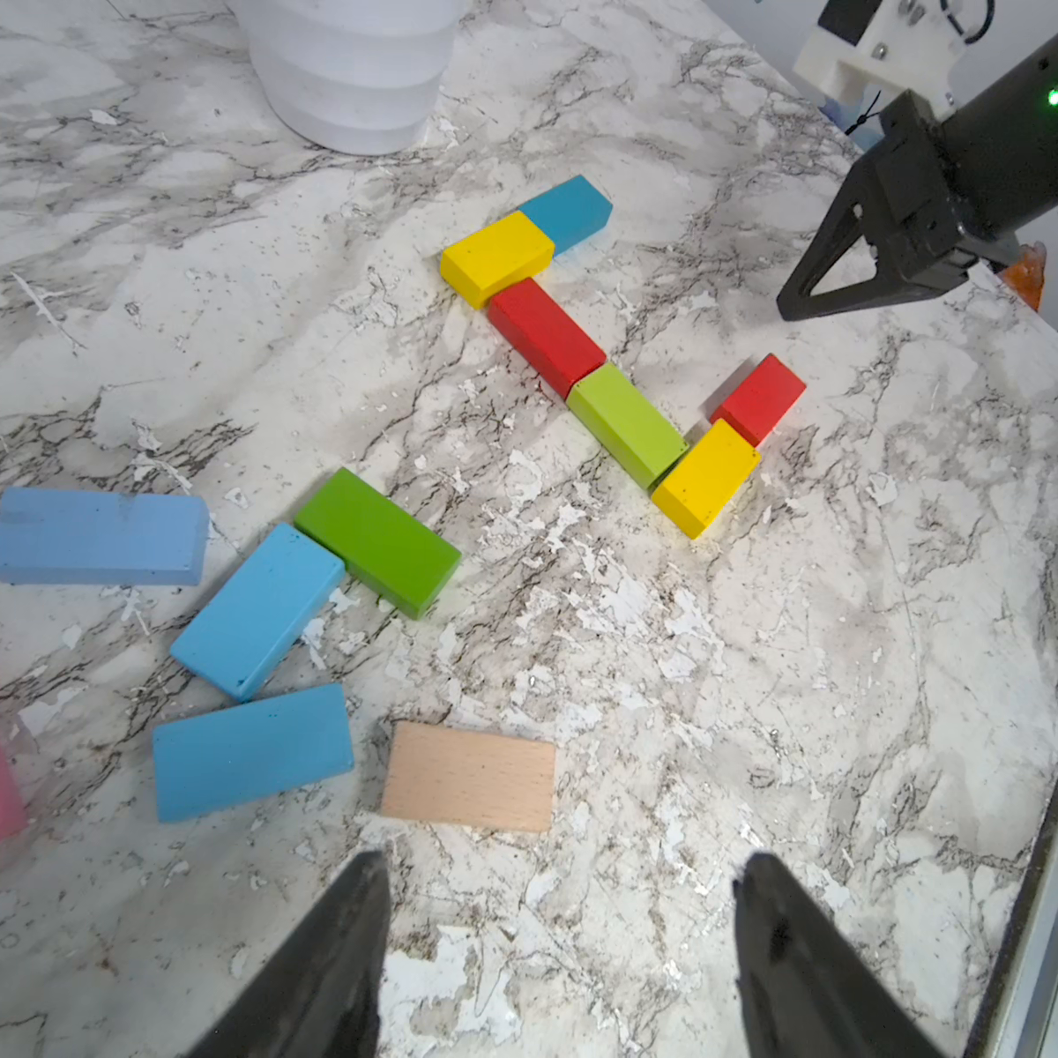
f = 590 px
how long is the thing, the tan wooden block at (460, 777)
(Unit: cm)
~6 cm

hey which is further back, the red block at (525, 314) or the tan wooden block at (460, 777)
the red block

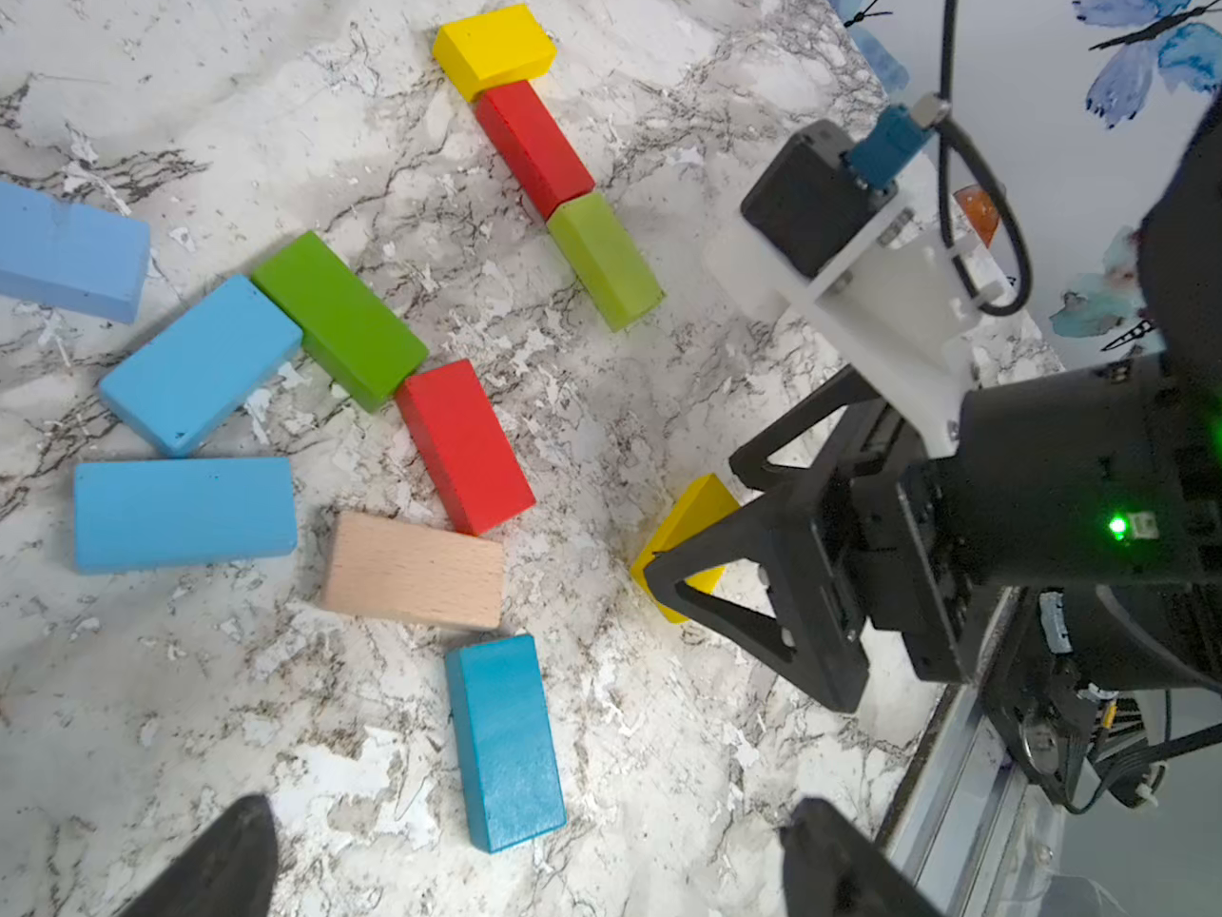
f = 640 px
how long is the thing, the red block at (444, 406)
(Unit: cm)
~6 cm

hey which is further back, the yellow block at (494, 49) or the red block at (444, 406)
the yellow block

